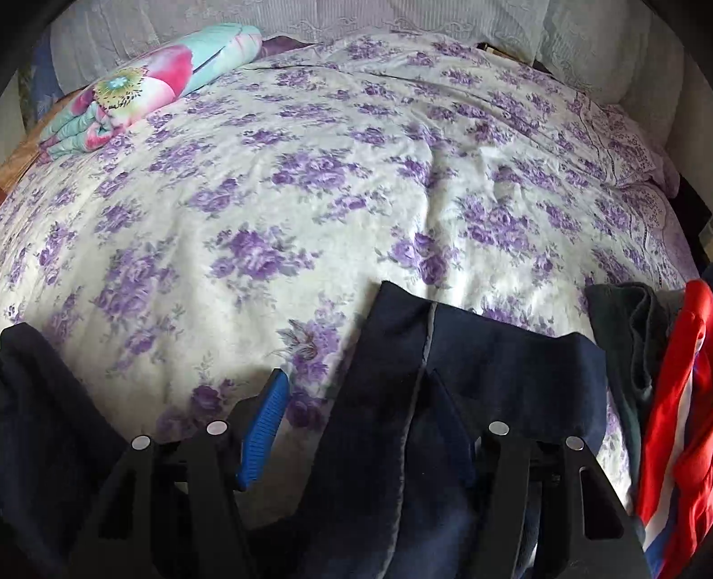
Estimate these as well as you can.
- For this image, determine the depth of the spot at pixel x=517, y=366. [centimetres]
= 11.5
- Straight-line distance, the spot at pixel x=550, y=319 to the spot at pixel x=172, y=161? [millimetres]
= 354
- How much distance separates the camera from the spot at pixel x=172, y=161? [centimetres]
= 21.6
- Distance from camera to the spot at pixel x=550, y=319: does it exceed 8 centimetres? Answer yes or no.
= Yes.
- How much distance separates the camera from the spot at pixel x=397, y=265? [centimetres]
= 15.7
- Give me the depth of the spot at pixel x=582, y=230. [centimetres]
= 22.0
